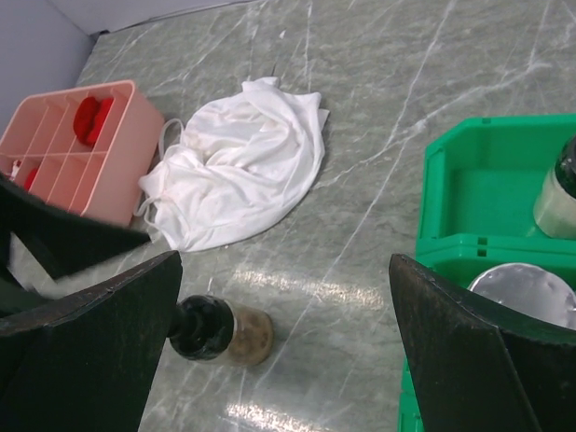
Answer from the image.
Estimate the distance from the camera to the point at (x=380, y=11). 0.522 m.
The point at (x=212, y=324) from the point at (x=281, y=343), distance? 0.112 m.
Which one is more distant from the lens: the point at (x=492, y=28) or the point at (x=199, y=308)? The point at (x=492, y=28).
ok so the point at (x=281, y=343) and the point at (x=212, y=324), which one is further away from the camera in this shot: The point at (x=281, y=343).
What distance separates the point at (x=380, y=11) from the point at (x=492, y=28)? 0.158 m.
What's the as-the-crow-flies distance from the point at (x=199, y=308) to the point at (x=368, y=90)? 0.345 m.
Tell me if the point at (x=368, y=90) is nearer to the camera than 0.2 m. No.
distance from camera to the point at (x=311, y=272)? 0.419 m.
